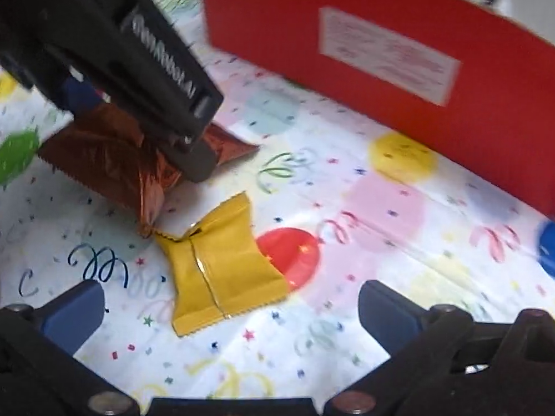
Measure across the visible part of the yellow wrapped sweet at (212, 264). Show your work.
Real span ≈ 4.9 cm
Endpoints: (194, 224), (235, 315)
Apparent span = sqrt((235 - 194)^2 + (315 - 224)^2) = 100 px
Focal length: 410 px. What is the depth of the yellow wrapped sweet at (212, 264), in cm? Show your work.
Distance from the camera = focal length * real span / apparent span = 410 * 4.9 / 100 = 20.1 cm
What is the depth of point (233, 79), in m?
0.287
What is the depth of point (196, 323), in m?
0.192
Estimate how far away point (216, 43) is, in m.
0.305
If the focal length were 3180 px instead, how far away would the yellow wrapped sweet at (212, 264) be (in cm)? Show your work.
Distance from the camera = focal length * real span / apparent span = 3180 * 4.9 / 100 = 155.8 cm
